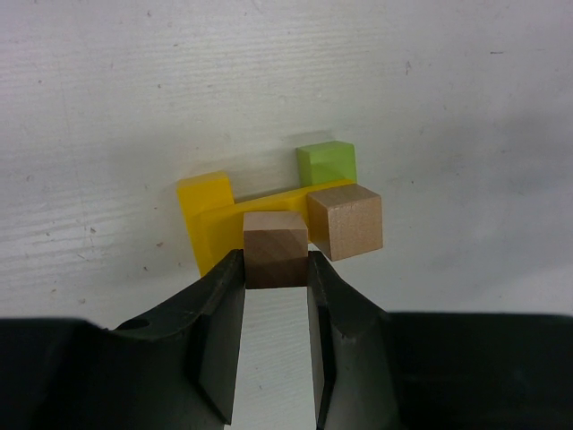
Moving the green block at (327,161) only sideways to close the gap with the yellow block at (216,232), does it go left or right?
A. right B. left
B.
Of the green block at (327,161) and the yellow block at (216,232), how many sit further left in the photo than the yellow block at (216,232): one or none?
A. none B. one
A.
